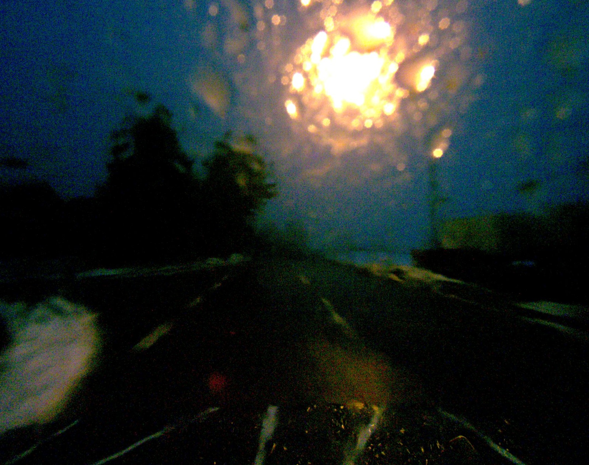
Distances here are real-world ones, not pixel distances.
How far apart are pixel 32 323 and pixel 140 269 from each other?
14805 millimetres

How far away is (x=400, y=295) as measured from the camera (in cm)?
933

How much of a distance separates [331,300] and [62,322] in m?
6.16

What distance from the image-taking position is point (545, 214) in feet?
48.3

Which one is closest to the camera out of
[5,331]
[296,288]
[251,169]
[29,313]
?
[5,331]

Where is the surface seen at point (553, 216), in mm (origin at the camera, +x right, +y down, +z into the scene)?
(10727, -639, 14262)

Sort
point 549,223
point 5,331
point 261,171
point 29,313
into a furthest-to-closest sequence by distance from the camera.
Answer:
point 261,171, point 549,223, point 29,313, point 5,331

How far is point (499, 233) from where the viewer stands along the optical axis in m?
14.7

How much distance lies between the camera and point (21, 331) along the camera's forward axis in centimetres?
617

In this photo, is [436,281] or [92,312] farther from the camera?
[436,281]

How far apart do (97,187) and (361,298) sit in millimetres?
24681

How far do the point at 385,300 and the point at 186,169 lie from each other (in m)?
23.2

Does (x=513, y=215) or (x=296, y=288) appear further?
(x=513, y=215)

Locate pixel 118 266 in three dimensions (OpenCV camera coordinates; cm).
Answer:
(-1162, 224, 2062)

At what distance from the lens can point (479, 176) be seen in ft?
4.57

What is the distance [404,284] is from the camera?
37.7 feet

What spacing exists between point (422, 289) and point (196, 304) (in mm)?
6785

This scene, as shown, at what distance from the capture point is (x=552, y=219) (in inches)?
561

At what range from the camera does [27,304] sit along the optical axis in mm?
9473

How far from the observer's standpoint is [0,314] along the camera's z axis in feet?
24.5

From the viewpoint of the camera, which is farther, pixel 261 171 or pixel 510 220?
pixel 261 171

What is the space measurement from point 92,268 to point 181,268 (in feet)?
17.6

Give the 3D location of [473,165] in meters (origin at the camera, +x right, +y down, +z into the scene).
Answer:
(0.77, -0.29, 1.46)
